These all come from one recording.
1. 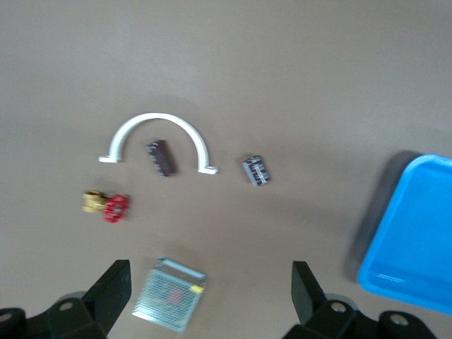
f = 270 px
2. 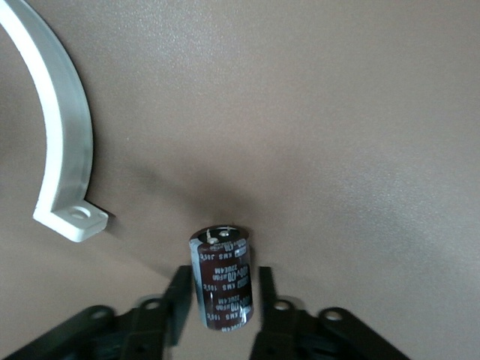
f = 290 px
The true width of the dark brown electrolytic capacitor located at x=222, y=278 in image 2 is 2.8 centimeters.
